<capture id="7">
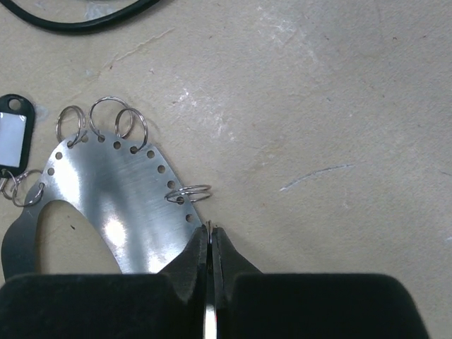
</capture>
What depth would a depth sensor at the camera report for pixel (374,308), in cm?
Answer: The camera is 3.2 cm from pixel (374,308).
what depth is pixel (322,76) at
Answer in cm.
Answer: It's about 15.1 cm away.
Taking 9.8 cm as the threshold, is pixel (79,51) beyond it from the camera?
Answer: yes
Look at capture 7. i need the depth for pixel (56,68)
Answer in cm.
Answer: It's roughly 17.4 cm from the lens.
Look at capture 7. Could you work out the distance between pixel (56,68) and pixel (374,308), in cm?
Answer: I'd say 19.6 cm.
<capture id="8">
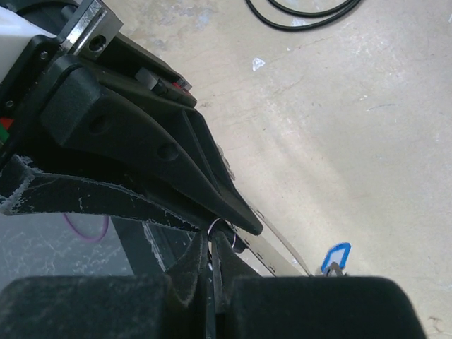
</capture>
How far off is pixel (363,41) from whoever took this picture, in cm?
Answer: Around 36.7 cm.
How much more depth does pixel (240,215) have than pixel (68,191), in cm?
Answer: Estimated 5.0 cm.
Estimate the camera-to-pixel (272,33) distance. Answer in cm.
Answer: 40.1 cm, roughly.
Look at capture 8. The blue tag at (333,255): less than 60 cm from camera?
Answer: yes
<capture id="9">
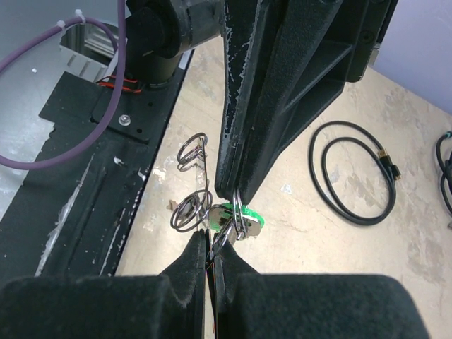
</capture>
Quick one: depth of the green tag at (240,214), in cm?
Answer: Approximately 12.5 cm.
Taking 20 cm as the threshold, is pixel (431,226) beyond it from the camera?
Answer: yes
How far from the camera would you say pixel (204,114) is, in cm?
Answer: Close to 41.1 cm.
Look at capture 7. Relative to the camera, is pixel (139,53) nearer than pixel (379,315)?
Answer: no
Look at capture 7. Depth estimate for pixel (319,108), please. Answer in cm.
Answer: Close to 15.1 cm.
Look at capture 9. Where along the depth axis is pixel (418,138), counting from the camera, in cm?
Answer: I'd estimate 60.3 cm.
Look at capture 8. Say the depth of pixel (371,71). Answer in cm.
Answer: Approximately 36.2 cm.
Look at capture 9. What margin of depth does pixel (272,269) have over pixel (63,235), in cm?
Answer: Around 8.4 cm, I think.
